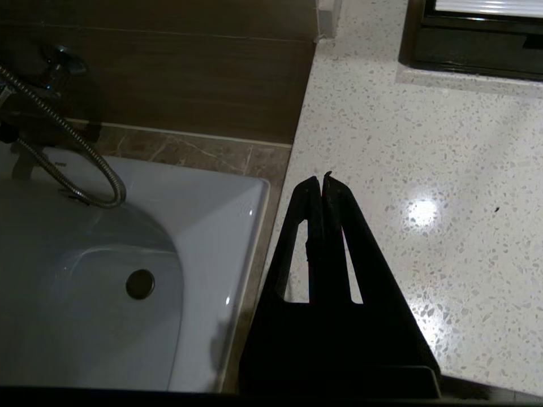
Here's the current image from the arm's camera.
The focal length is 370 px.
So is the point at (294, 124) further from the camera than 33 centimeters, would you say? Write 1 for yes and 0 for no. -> 1
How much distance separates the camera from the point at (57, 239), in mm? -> Roughly 985 millimeters.
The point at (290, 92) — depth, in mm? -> I'd say 499 millimeters.
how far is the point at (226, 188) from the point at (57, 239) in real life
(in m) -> My estimate is 0.620 meters.
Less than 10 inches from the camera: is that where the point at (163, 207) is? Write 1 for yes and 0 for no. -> 0
